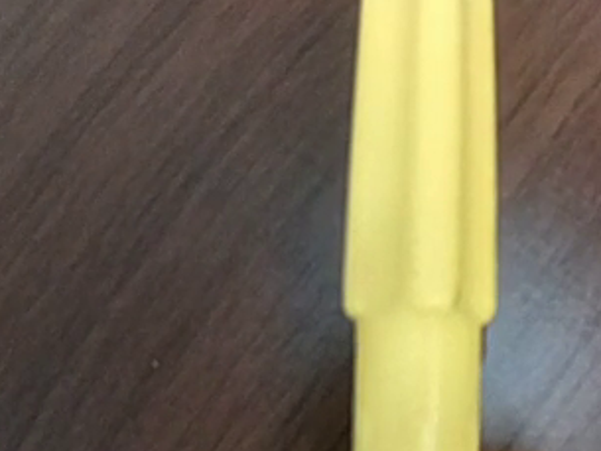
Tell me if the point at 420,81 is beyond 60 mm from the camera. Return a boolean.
True
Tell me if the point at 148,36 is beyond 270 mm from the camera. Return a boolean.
False
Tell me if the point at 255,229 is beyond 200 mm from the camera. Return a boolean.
False
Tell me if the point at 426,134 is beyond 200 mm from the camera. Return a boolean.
False
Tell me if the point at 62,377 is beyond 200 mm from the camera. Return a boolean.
False
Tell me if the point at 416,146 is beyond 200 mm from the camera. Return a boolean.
False
